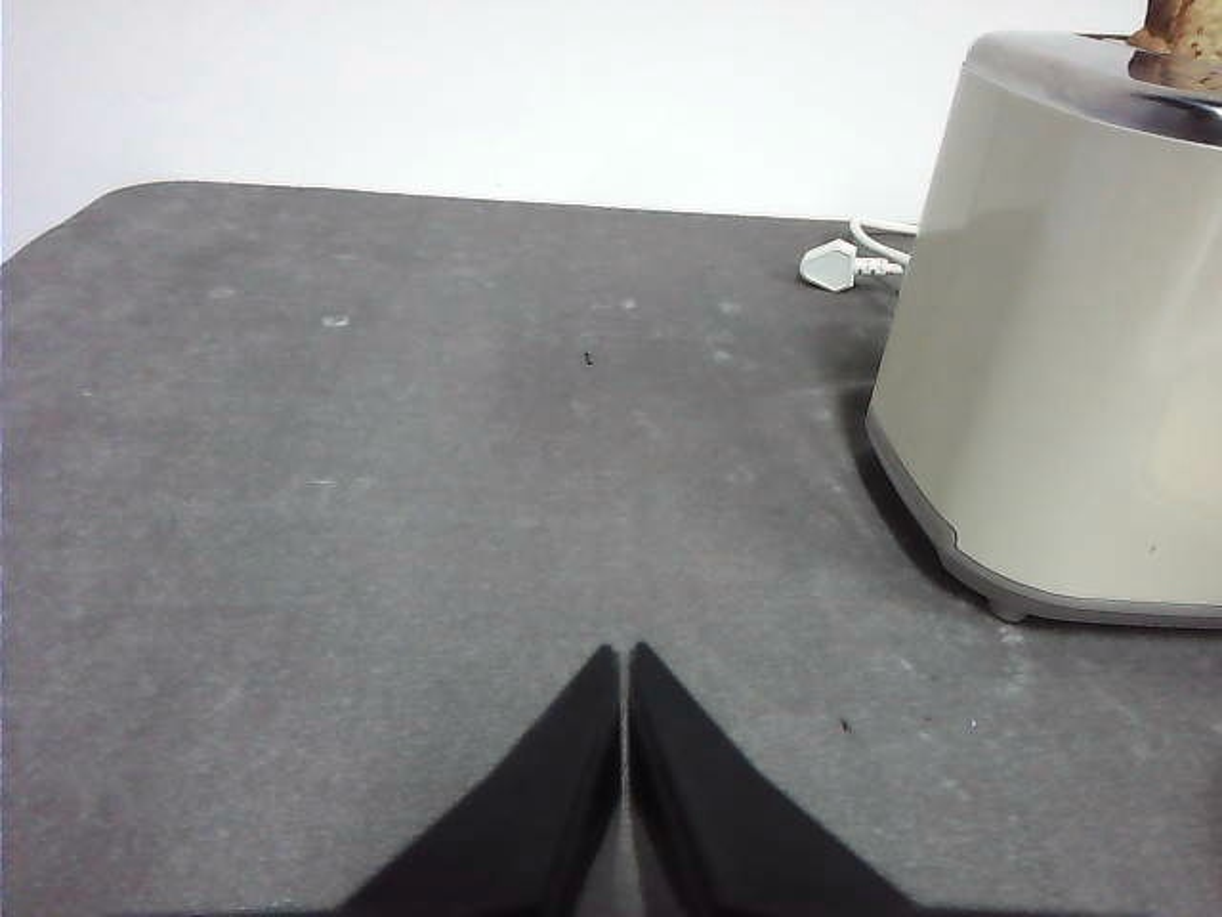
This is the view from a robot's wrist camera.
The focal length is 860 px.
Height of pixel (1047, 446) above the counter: 8 centimeters
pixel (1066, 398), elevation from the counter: 9 centimeters
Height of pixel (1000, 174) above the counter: 15 centimeters
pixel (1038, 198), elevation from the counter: 15 centimeters
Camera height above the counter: 21 centimeters
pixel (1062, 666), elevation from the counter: 0 centimeters
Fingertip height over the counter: 12 centimeters
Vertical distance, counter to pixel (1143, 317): 12 centimeters
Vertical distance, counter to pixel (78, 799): 0 centimeters
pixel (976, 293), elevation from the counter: 11 centimeters
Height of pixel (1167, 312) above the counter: 13 centimeters
